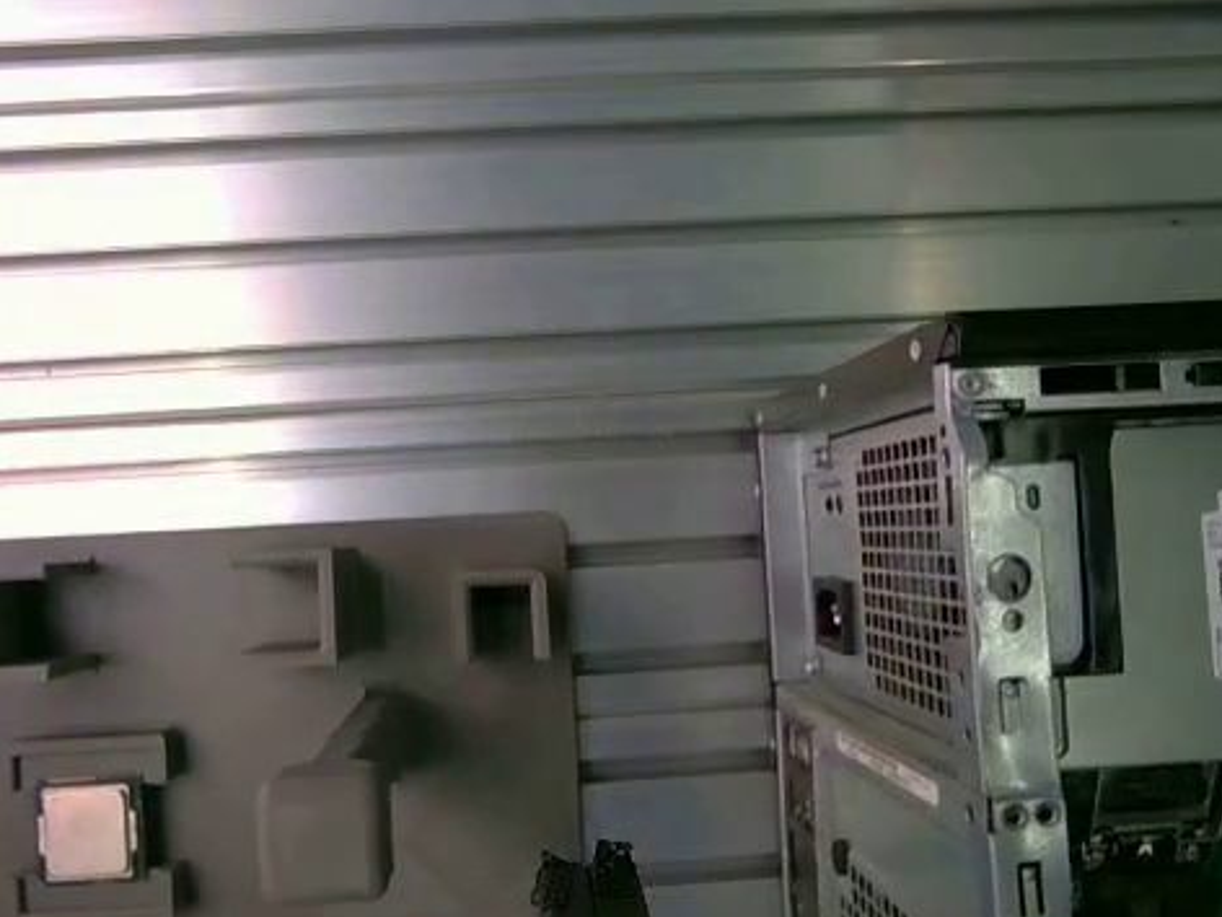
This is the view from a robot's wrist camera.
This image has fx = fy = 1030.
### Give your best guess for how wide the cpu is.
Approximately 3.5 cm.

